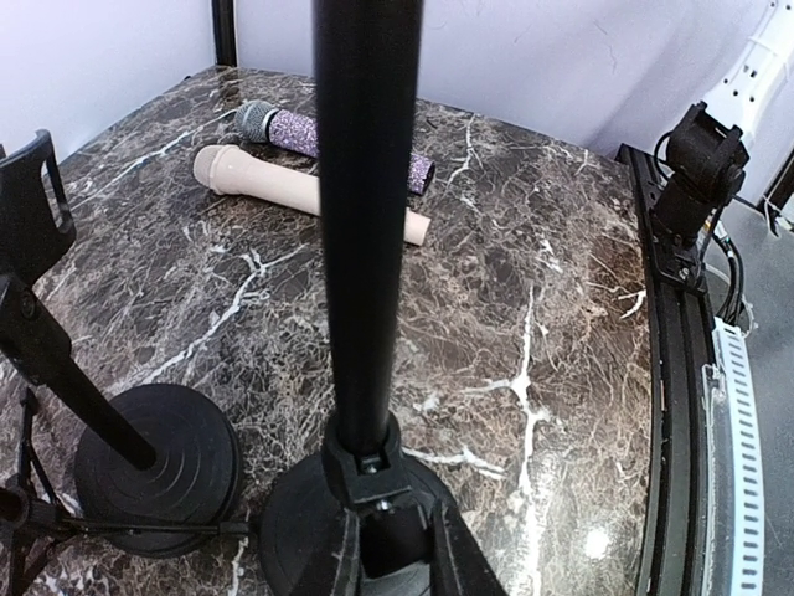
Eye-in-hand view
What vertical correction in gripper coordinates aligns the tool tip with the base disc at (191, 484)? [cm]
down by 9.0 centimetres
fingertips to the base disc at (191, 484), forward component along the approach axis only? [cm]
8.2 centimetres
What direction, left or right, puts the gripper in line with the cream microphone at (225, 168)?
left
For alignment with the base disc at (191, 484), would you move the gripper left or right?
left
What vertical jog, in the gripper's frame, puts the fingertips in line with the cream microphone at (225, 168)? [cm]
up by 5.1 centimetres
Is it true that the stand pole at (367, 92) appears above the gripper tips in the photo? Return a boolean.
true
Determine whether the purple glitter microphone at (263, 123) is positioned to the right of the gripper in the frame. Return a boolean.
false
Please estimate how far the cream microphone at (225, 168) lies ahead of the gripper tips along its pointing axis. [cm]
31.6 centimetres
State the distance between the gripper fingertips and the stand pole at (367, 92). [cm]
9.1 centimetres
